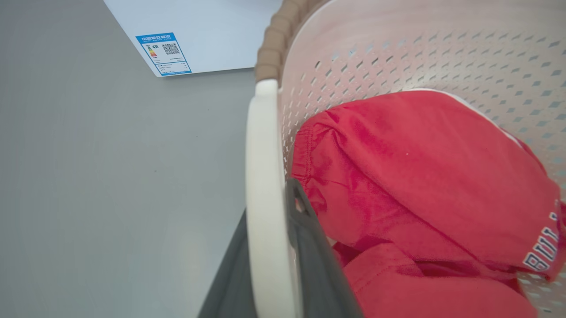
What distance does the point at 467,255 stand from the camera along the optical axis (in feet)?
0.53

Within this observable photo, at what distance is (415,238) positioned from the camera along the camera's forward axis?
16.9 centimetres

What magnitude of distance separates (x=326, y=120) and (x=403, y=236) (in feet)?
0.37

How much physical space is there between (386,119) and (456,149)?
0.06 metres

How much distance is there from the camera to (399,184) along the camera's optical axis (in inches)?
6.73

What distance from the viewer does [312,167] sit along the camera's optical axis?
182 mm

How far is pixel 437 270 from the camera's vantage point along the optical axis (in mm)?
164

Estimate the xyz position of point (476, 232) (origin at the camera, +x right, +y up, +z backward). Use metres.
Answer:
(0.147, -0.061, -0.156)

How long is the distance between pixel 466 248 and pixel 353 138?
0.12 meters

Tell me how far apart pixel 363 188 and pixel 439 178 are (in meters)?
0.06

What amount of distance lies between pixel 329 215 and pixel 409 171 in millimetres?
75

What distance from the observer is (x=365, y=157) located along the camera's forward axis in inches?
6.91

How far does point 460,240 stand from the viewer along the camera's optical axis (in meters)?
0.16

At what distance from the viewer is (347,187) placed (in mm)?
177

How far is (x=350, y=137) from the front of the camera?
180 mm

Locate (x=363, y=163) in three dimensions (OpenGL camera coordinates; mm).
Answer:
(67, -9, -175)

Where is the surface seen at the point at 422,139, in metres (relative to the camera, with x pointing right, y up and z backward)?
(0.119, 0.011, -0.180)

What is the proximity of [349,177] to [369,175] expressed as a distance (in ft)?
0.05
